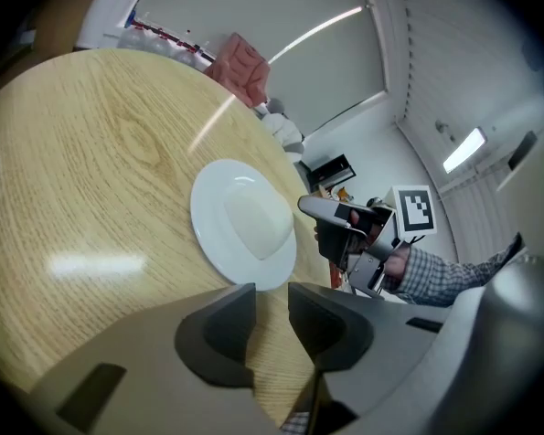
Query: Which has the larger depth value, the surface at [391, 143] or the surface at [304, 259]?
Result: The surface at [391, 143].
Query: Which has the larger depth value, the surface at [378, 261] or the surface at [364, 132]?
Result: The surface at [364, 132].
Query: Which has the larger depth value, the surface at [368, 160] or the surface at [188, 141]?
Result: The surface at [368, 160].
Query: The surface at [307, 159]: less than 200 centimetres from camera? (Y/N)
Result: N.
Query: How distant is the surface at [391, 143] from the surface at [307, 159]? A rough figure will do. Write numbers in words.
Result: Two hundred eight centimetres.
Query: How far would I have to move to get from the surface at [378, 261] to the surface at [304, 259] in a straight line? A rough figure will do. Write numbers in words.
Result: Eleven centimetres.
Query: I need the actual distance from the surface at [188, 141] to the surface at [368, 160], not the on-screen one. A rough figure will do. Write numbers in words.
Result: Three hundred seventy centimetres.
